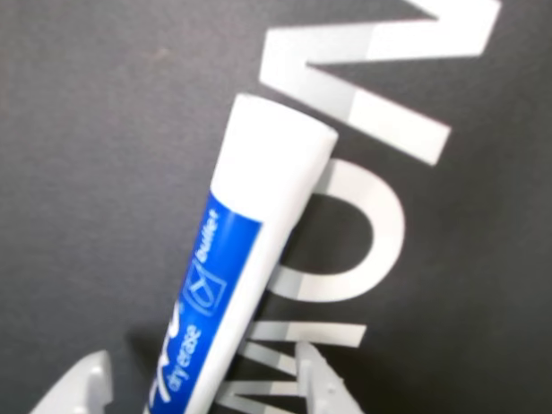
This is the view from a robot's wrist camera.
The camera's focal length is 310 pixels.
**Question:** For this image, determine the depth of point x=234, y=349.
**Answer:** 6.7 centimeters

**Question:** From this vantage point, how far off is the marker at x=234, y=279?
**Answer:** 5.6 centimeters

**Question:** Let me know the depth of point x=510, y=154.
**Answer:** 6.3 centimeters

